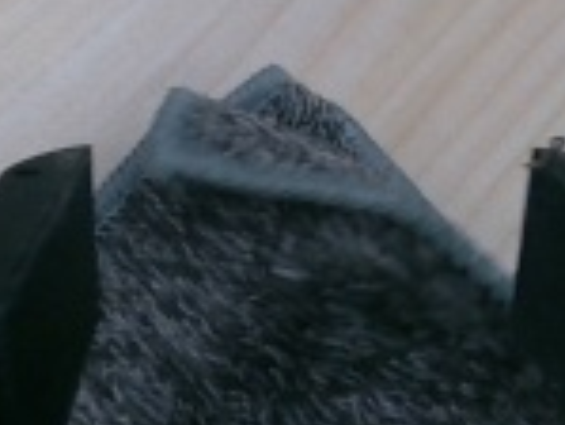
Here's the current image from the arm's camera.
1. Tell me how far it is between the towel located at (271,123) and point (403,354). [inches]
2.1
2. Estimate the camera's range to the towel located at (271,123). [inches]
6.5
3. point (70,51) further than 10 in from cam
No.
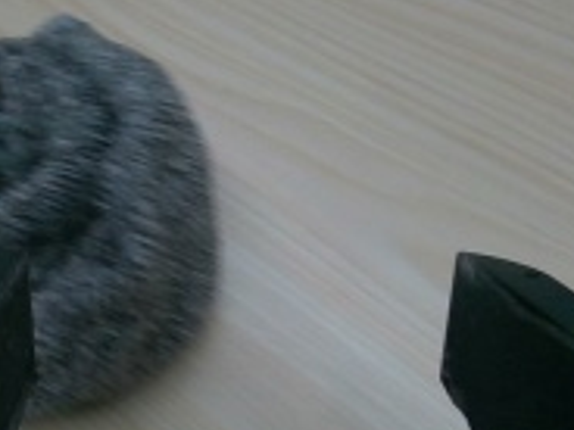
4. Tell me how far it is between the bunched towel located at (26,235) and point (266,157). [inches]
3.6
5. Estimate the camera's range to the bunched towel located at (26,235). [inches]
6.3
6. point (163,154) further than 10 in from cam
No.
